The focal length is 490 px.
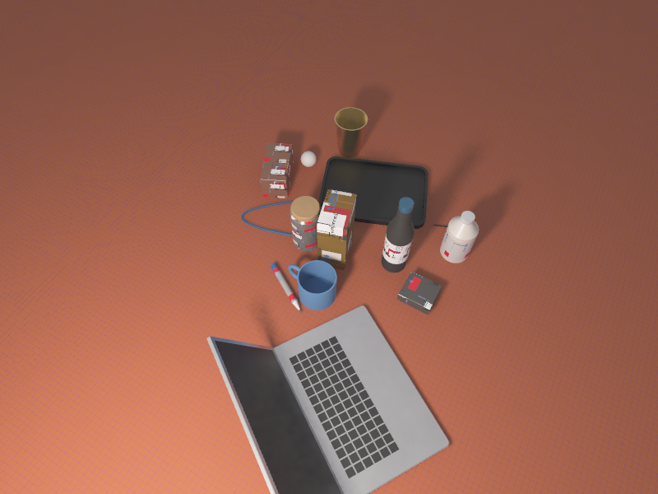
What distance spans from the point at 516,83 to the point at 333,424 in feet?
3.938

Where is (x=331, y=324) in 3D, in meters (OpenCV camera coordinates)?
(0.006, 0.172, 1.088)

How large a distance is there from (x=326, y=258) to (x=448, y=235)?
289 millimetres

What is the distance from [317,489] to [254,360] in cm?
25.8

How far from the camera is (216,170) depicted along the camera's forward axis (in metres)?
1.350

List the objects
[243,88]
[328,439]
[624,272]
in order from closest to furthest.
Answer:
[328,439] < [624,272] < [243,88]

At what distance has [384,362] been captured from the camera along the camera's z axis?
40.97 inches

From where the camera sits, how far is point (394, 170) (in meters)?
1.348

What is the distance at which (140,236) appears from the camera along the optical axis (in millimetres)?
1229

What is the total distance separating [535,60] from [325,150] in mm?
805

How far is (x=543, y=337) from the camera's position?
1.087m

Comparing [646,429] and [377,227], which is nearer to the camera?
[646,429]

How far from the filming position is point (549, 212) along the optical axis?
1276 millimetres

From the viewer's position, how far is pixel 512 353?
1066 mm

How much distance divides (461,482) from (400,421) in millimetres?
153

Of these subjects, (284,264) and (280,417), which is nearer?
(280,417)

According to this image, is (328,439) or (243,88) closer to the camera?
(328,439)

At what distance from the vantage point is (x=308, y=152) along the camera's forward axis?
1330mm

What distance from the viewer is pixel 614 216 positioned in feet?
4.169

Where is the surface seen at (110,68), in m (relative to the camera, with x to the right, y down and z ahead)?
(-0.706, -0.576, 1.587)

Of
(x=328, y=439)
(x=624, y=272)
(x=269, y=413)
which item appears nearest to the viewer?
(x=269, y=413)

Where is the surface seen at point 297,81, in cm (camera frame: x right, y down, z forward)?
(-10.1, -52.6, 155.8)

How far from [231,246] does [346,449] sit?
0.548 m
